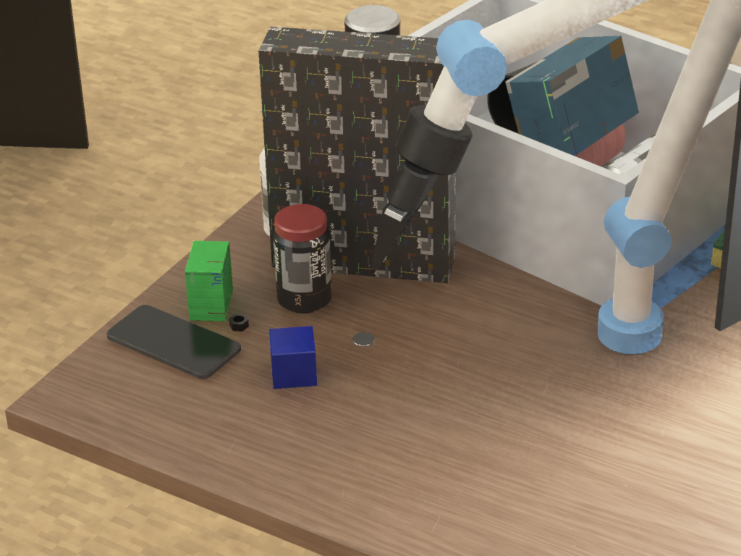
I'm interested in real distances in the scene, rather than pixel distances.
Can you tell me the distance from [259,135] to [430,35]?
1.86 m

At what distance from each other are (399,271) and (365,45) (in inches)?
11.01

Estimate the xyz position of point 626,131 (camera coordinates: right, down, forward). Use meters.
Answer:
(0.323, -0.185, 2.358)

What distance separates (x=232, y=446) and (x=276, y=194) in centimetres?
33.8

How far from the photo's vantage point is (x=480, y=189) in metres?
2.16

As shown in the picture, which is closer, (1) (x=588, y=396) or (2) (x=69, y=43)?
(1) (x=588, y=396)

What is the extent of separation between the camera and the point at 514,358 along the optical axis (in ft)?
6.68

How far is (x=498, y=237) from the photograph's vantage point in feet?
7.14

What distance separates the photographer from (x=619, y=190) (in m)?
2.02

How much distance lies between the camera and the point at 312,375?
199.6 cm

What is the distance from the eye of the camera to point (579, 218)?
207.5cm

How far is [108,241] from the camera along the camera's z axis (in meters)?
3.81

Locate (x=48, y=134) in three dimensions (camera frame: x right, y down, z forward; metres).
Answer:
(-0.706, -0.315, 4.094)

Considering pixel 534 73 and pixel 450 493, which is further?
pixel 534 73

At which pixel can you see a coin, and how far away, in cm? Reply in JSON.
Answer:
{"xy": [363, 339], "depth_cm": 206.9}

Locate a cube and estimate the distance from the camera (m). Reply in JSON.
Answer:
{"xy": [293, 357], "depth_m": 1.979}

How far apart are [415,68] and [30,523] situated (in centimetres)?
143.0

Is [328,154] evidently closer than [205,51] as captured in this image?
Yes

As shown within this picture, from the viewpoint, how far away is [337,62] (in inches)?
79.33
